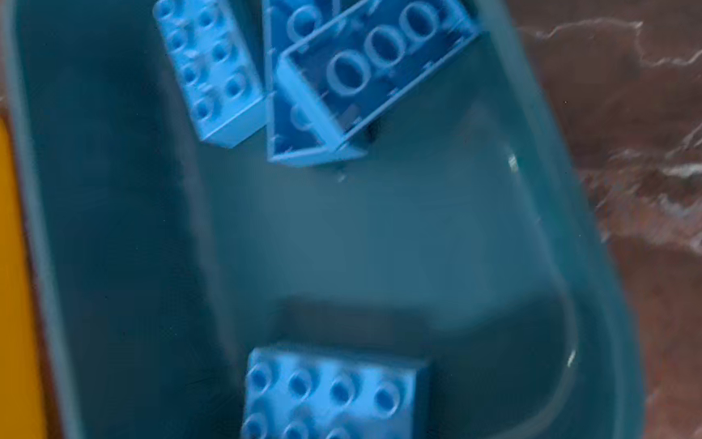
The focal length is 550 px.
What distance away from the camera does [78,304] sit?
201mm

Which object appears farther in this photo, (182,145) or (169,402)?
(182,145)

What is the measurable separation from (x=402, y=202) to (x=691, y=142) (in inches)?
4.10

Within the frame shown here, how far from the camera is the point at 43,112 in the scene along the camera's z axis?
0.708 feet

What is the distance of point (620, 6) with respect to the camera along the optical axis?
7.07 inches

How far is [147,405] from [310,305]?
0.063m

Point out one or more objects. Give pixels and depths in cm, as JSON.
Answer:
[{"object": "teal tub", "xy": [73, 172], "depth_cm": 21.7}]

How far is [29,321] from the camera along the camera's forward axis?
28.1cm

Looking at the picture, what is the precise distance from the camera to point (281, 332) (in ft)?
0.754

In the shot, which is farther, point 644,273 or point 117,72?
point 117,72

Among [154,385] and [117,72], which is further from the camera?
[117,72]

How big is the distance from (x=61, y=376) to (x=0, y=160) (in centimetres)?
14.6

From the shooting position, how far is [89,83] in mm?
236

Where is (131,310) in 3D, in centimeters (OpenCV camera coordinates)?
(-7.7, 2.9, 21.7)

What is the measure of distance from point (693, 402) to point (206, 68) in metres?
0.210

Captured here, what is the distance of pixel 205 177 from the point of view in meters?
0.249

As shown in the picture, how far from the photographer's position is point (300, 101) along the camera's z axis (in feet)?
0.586

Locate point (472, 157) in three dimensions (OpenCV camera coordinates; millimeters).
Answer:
(46, -22, 198)
